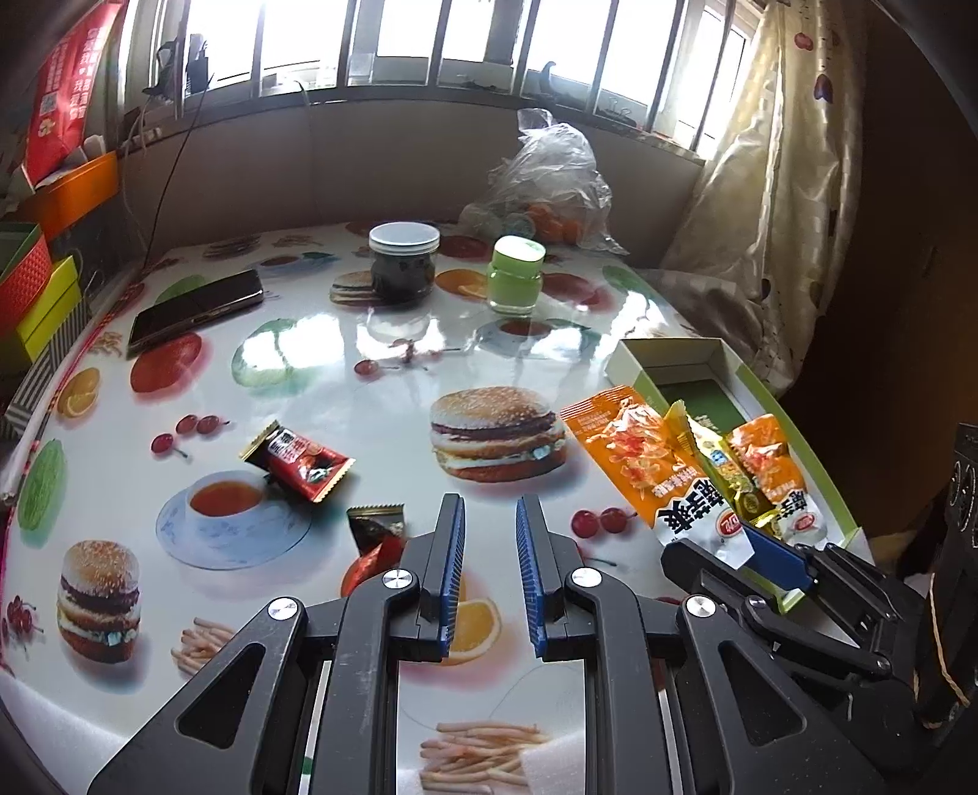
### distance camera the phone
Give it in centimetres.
Depth: 27.1 centimetres.

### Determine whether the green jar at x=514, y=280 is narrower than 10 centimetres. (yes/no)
Yes

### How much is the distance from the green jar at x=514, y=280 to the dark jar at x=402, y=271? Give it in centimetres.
Around 10.7 centimetres, point to point.

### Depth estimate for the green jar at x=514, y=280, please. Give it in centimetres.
Depth: 33.5 centimetres.

